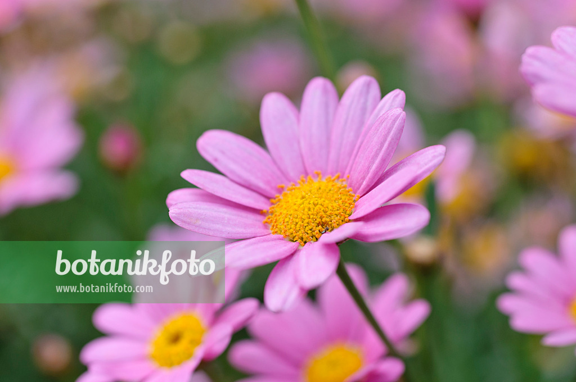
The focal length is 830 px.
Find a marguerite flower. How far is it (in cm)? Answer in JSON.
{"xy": [307, 184], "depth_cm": 13.7}
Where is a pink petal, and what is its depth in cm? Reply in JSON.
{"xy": [218, 219], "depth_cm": 12.8}
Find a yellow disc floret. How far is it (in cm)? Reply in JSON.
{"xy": [311, 208], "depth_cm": 13.1}
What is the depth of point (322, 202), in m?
0.13
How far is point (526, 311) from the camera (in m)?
0.14
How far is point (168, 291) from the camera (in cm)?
16.0
